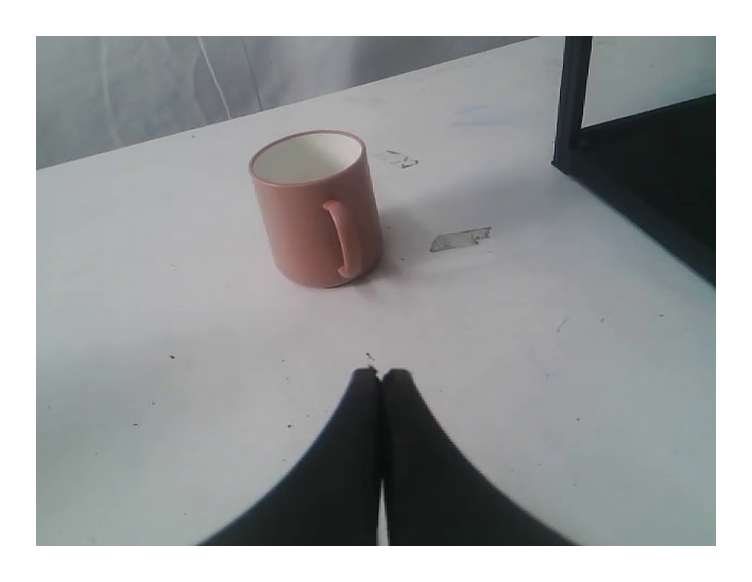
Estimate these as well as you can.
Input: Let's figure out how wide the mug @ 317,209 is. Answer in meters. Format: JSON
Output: {"value_m": 0.079}
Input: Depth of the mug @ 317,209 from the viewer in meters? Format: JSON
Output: {"value_m": 0.335}
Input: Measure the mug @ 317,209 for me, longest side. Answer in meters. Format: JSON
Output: {"value_m": 0.118}
